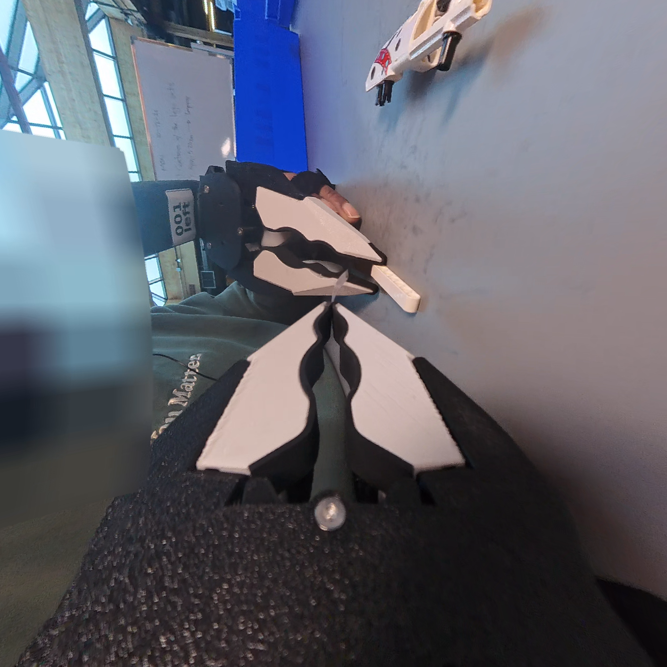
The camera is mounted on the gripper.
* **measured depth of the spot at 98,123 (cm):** 406
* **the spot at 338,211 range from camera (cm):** 21
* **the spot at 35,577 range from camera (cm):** 18
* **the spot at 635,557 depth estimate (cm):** 6
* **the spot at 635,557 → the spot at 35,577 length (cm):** 31
